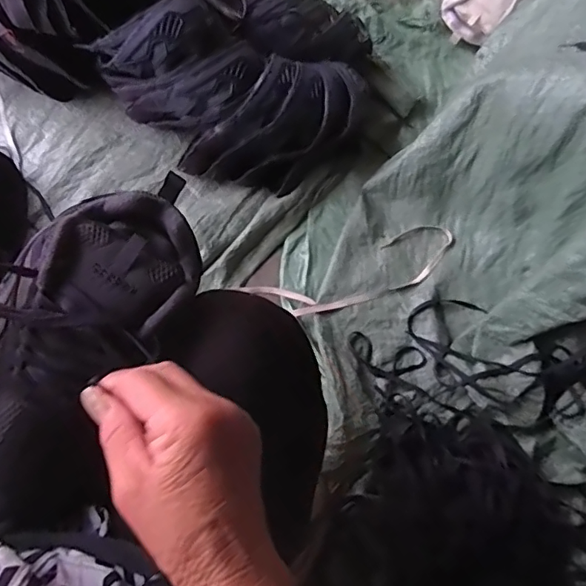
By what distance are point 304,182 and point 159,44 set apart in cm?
30.7

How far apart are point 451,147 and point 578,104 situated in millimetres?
172

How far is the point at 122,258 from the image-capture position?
0.341 metres

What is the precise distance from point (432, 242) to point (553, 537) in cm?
41.7

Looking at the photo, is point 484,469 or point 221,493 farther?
point 484,469

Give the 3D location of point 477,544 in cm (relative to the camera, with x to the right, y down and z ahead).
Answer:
(21.5, 29.4, 70.1)

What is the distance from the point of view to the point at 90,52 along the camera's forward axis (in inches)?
28.85

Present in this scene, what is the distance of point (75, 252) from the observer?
13.24 inches

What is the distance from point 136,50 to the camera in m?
0.666

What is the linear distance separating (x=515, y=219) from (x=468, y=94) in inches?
8.07

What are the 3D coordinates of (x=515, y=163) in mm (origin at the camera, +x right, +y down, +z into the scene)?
(312, -188, 765)

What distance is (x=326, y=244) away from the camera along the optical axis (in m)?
0.838

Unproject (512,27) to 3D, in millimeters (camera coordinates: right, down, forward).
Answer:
(322, -396, 770)

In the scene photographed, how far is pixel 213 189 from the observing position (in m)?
0.847

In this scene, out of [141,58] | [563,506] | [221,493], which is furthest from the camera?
[563,506]

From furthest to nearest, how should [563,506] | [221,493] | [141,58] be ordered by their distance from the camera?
[563,506]
[141,58]
[221,493]

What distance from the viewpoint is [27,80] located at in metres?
0.781

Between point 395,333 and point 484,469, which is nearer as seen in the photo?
point 484,469

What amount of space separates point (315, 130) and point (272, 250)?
0.655 ft

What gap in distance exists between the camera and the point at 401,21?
968 millimetres

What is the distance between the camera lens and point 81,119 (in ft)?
2.767

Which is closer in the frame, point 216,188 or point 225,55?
point 225,55

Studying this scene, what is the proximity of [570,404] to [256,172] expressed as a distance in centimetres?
55.7
